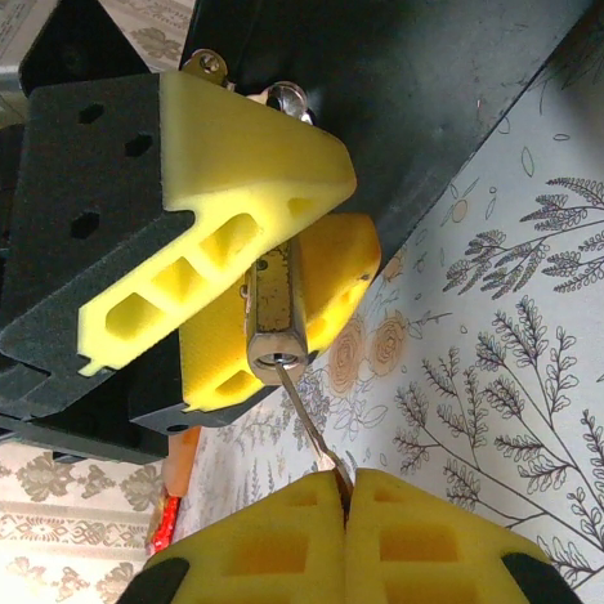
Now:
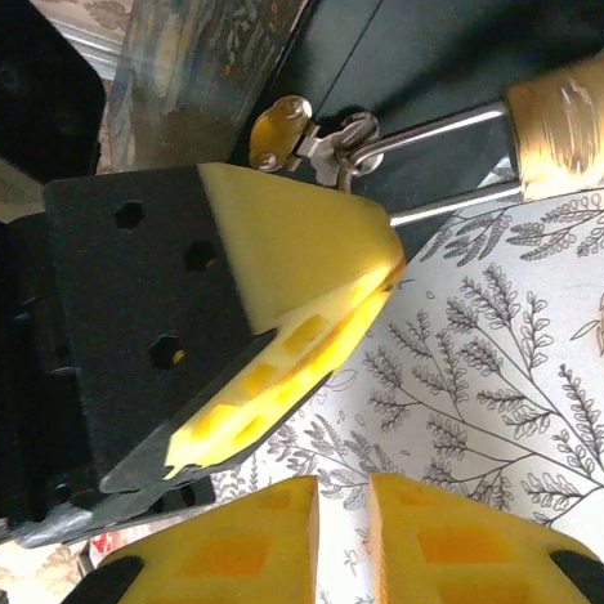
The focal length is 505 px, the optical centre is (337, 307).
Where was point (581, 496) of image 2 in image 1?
[592, 571]
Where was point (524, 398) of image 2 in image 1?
[542, 447]
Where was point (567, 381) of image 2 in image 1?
[589, 430]
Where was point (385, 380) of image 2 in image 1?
[411, 418]
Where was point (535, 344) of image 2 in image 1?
[559, 385]
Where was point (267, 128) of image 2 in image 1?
moved
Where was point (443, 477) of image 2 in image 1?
hidden
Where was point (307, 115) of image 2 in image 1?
moved
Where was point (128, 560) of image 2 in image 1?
on the gripper
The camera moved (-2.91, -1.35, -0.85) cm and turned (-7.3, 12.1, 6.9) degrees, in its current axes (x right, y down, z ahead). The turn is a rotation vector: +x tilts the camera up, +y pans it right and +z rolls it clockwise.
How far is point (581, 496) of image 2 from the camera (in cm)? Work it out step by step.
Match in image 1: (592, 571)
Lens distortion: small
Corrected for the turn = (592, 571) rotated by (7.3, -12.1, -6.9) degrees = (482, 455)
Parallax in x = 482 - 581 = -99 px
Pixels from centre = 482 - 337 = 145 px
Depth = (focal length * move right - pixels from centre * move ahead) / parallax = (505 * (-2.91) - 145 * (-0.85)) / (-99) = (-1469.55 - (-123.25)) / (-99) = -1346.3 / (-99) = 13.6 cm
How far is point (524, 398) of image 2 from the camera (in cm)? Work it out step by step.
Match in image 1: (542, 447)
Lens distortion: small
Corrected for the turn = (542, 447) rotated by (7.3, -12.1, -6.9) degrees = (433, 356)
Parallax in x = 433 - 524 = -91 px
Pixels from centre = 433 - 337 = 96 px
Depth = (focal length * move right - pixels from centre * move ahead) / parallax = (505 * (-2.91) - 96 * (-0.85)) / (-91) = (-1469.55 - (-81.6)) / (-91) = -1387.95 / (-91) = 15.3 cm
